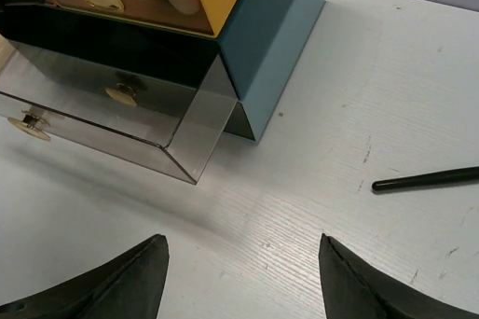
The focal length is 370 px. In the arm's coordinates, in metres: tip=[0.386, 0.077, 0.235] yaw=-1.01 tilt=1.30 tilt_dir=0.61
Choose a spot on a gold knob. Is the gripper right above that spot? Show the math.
Gold knob: pixel (124, 93)
Spot straight below the gripper: (293, 313)
Offset right in the image ≈ -0.180 m
Offset up in the image ≈ 0.240 m
Image right, in the arm's axes = (cos(yaw), sin(yaw)) = (cos(-1.01), sin(-1.01)) = (0.532, -0.847)
Image up, in the arm's axes = (-sin(yaw), cos(yaw)) = (0.847, 0.532)
Move = offset right · image right + offset up · image up = -0.180 · (0.532, -0.847) + 0.240 · (0.847, 0.532) = (0.108, 0.280) m
Target = tip + move = (0.386, 0.077) + (0.108, 0.280) = (0.494, 0.357) m
Distance to move = √(0.108² + 0.280²) = 0.300 m
Lined up (within 0.02 m)? 0.300 ≥ 0.02, so no
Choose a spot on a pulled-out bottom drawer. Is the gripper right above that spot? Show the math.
Pulled-out bottom drawer: pixel (163, 126)
Spot straight below the gripper: (293, 313)
Offset right in the image ≈ -0.153 m
Offset up in the image ≈ 0.227 m
Image right, in the arm's axes = (cos(yaw), sin(yaw)) = (cos(-1.01), sin(-1.01)) = (0.532, -0.847)
Image up, in the arm's axes = (-sin(yaw), cos(yaw)) = (0.847, 0.532)
Move = offset right · image right + offset up · image up = -0.153 · (0.532, -0.847) + 0.227 · (0.847, 0.532) = (0.111, 0.250) m
Target = tip + move = (0.386, 0.077) + (0.111, 0.250) = (0.497, 0.327) m
Distance to move = √(0.111² + 0.250²) = 0.274 m
Lined up (within 0.02 m)? 0.274 ≥ 0.02, so no
